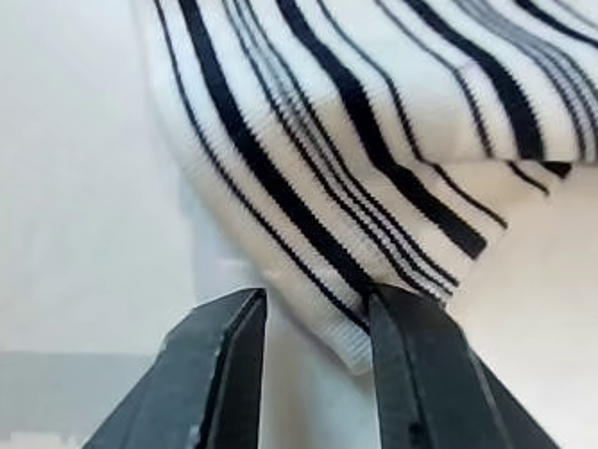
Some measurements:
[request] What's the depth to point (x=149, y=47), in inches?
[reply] 4.6 in
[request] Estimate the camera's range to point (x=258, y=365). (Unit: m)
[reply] 0.089 m
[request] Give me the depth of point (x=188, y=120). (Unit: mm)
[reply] 109 mm
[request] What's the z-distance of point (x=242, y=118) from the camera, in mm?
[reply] 104 mm
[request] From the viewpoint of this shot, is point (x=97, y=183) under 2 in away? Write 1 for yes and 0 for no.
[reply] 0
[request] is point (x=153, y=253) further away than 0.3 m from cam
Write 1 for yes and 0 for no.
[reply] 0
